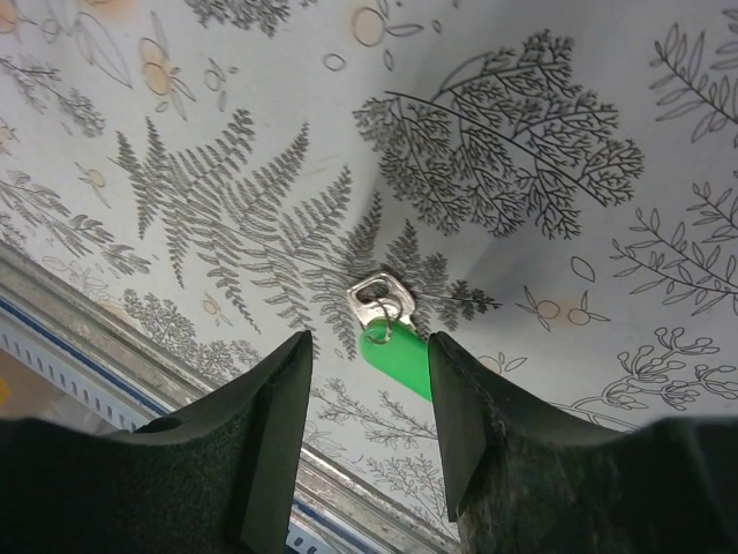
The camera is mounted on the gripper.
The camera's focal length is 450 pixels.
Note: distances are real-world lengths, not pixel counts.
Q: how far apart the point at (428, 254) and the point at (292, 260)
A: 0.055 metres
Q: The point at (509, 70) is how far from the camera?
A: 0.108 metres
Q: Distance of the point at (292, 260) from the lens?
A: 0.172 metres
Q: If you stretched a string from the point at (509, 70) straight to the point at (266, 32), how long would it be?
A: 0.069 metres
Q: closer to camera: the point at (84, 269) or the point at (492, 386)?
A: The point at (492, 386)
